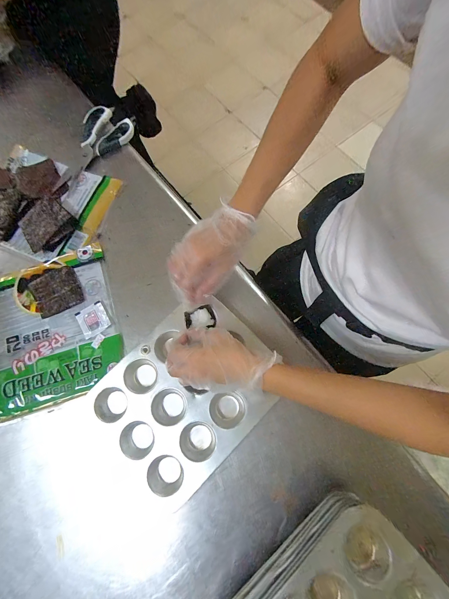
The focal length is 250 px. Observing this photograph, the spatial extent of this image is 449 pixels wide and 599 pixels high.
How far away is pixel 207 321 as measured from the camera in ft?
1.224

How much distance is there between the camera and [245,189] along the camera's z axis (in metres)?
0.311

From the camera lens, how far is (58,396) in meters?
0.345

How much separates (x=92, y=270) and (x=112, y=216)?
105mm

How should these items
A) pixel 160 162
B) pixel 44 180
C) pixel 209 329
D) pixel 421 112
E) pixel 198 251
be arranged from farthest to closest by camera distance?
pixel 160 162 > pixel 44 180 > pixel 209 329 > pixel 198 251 > pixel 421 112

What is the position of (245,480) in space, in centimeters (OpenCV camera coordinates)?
(2.7, 24.1, 32.4)

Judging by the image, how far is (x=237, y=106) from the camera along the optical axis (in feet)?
5.757

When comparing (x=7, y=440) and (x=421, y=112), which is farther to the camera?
(x=7, y=440)

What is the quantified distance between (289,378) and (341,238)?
18.9 cm

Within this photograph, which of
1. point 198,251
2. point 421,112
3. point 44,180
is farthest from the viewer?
point 44,180

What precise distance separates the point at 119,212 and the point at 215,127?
1.626 metres

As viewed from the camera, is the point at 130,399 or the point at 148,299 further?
the point at 148,299

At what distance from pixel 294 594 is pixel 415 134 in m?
0.396

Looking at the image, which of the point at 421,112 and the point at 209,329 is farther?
the point at 209,329

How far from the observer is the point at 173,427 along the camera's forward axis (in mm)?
318

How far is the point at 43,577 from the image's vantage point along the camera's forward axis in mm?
283

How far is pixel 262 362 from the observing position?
0.270 meters

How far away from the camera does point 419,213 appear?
18.0 cm

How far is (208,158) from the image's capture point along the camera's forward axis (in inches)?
69.00

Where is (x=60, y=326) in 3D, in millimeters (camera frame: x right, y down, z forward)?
(-254, 41, 378)

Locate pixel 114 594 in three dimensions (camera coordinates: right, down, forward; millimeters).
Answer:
(-134, 357, 282)

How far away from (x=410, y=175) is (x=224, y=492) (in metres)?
0.383

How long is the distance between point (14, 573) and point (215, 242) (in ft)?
1.546
